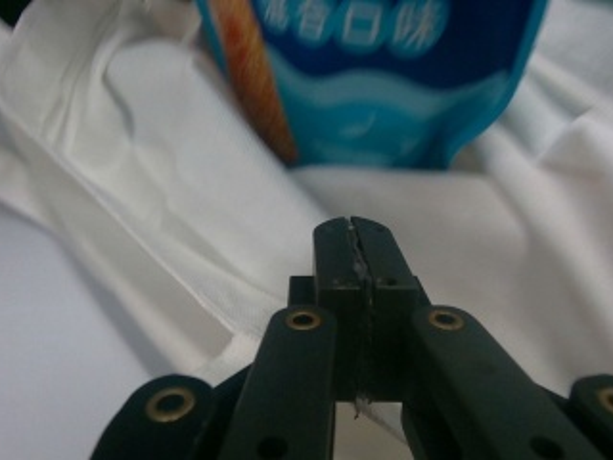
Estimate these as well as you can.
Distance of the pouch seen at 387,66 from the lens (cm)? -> 12.3 centimeters
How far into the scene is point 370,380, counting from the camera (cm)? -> 7.9 centimeters
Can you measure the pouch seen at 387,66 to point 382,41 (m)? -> 0.008 meters
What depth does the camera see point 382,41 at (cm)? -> 11.8 centimeters
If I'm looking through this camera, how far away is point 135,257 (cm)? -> 18.7 centimeters
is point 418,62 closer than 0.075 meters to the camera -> No
